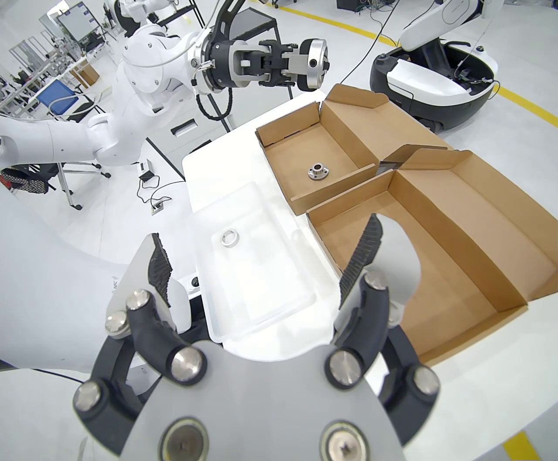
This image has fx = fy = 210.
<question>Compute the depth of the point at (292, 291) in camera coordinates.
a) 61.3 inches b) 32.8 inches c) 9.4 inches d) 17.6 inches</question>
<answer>d)</answer>
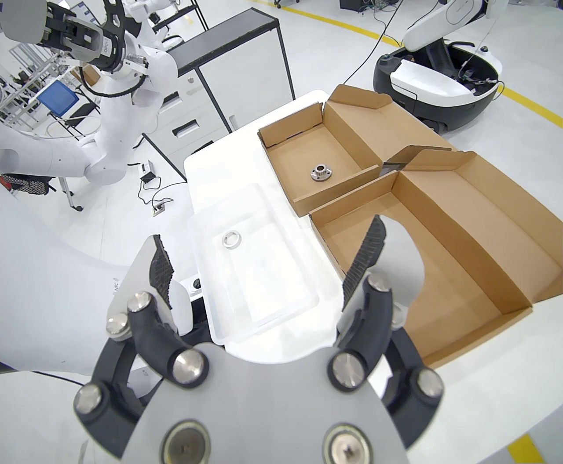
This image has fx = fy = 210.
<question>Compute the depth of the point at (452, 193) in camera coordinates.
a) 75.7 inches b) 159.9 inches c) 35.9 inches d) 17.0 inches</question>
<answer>d)</answer>
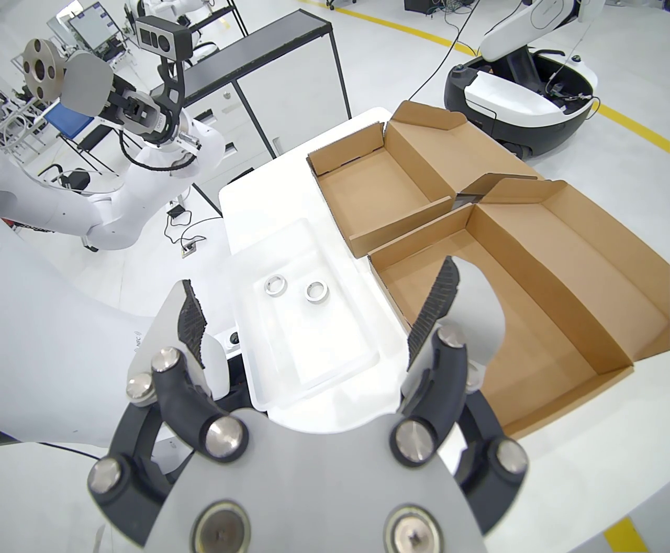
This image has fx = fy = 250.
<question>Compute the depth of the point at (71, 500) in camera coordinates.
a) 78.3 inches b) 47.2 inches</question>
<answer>b)</answer>
